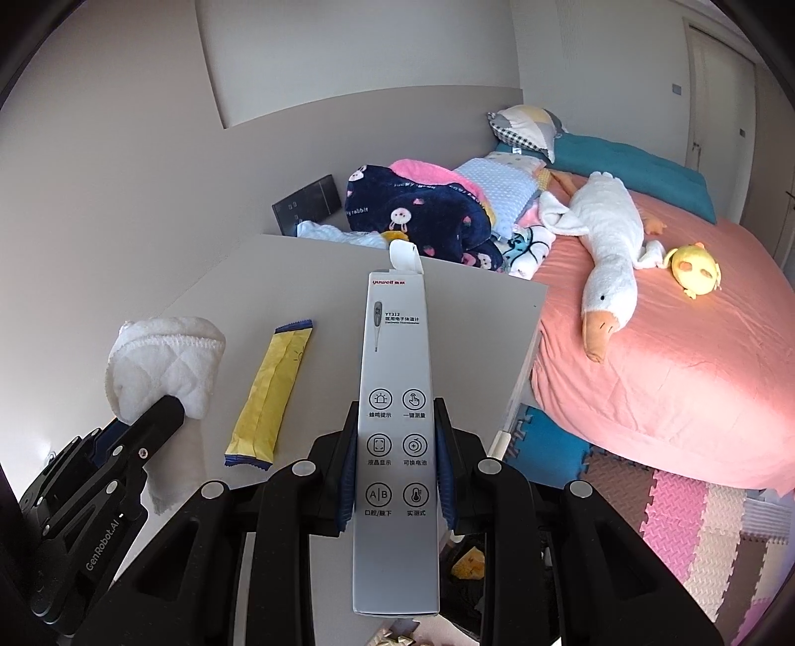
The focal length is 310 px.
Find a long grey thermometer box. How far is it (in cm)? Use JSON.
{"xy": [396, 541], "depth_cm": 8.0}
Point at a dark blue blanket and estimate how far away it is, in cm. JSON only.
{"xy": [442, 218], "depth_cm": 50.1}
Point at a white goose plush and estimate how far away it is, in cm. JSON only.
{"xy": [602, 216], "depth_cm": 70.4}
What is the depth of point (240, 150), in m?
0.410
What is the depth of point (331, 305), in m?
0.321
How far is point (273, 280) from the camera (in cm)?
38.1
